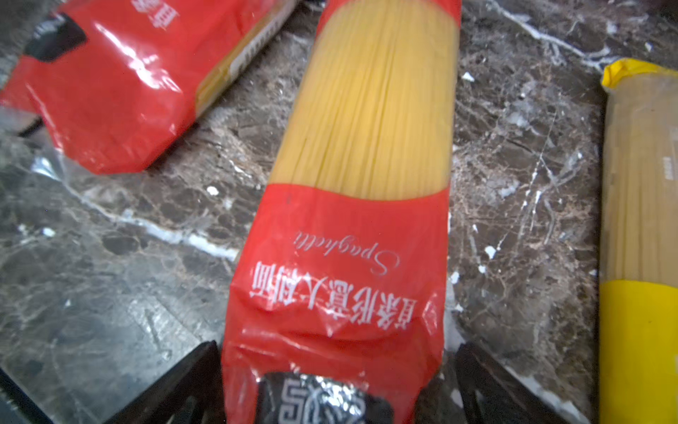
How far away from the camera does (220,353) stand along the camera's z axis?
9.7 cm

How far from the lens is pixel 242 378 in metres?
0.072

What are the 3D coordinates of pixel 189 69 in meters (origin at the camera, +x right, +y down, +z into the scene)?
(-0.069, -0.066, 0.112)

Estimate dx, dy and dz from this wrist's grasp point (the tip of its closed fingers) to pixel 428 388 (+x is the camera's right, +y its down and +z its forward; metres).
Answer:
(0.041, 0.018, 0.008)

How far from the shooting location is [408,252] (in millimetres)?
89

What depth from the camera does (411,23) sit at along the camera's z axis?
121mm

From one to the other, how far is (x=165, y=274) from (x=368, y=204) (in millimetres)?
95

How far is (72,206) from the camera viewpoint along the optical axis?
0.113 meters

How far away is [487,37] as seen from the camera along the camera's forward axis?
6.88 inches

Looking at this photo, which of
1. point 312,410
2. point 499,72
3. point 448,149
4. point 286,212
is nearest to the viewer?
point 312,410

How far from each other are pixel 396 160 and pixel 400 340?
6.4 centimetres

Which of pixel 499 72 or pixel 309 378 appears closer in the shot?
pixel 309 378

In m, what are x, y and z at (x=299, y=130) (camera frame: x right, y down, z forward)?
(-0.016, -0.035, 0.103)

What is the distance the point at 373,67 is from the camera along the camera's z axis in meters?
0.111

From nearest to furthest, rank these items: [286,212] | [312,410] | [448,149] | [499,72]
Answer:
[312,410], [286,212], [448,149], [499,72]

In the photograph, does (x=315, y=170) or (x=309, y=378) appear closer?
(x=309, y=378)

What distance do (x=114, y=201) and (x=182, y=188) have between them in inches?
1.22

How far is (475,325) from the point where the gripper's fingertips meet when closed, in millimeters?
69

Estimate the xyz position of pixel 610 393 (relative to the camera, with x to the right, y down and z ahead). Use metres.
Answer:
(0.116, 0.069, 0.100)

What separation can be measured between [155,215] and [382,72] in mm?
126

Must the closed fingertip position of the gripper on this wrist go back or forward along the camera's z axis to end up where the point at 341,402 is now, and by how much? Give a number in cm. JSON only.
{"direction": "back", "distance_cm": 2.6}

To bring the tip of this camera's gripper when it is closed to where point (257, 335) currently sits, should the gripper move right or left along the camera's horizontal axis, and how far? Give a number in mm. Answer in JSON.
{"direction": "left", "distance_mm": 24}

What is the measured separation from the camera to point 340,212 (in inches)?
3.53

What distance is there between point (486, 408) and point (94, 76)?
0.605ft

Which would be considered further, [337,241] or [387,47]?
[387,47]

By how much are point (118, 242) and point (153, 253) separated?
1.7cm

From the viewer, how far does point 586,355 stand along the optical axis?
0.368ft
